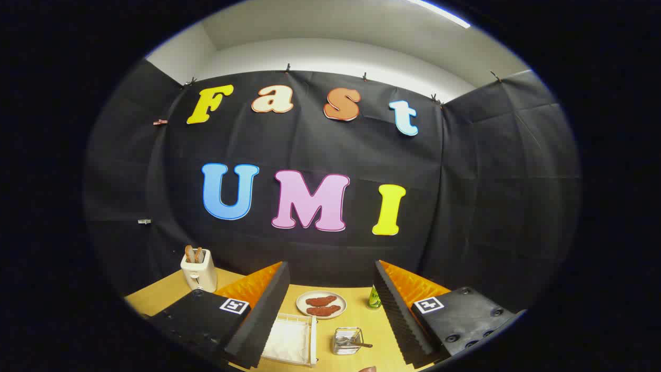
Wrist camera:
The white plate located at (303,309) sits 50.2 centimetres from the camera.
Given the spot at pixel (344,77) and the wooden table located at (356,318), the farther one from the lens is the spot at pixel (344,77).
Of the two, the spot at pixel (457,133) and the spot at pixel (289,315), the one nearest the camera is the spot at pixel (289,315).
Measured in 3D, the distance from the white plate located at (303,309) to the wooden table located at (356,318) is 21.4 centimetres.
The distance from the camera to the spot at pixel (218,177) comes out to 75.2 centimetres.
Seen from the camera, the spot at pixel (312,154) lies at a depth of 81.2 centimetres.
